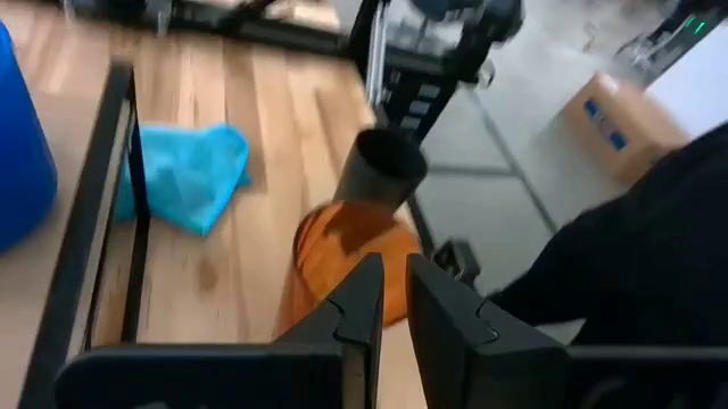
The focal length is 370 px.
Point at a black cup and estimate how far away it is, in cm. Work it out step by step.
Position in the image: (393, 165)
Edge pixels: (347, 159), (417, 184)
Size in the image = √((417 − 347)² + (184 − 159)²) = 74 px
Real size ≈ 7.2 cm
Depth = focal length × real size ÷ size in the image = 370 × 7.2 ÷ 74 = 36.0 cm
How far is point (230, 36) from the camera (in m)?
0.588
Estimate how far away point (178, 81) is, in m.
0.487
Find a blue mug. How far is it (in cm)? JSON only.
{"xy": [29, 176], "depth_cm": 16.2}
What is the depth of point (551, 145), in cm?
268.1
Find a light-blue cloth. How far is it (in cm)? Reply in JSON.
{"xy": [196, 159], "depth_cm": 40.2}
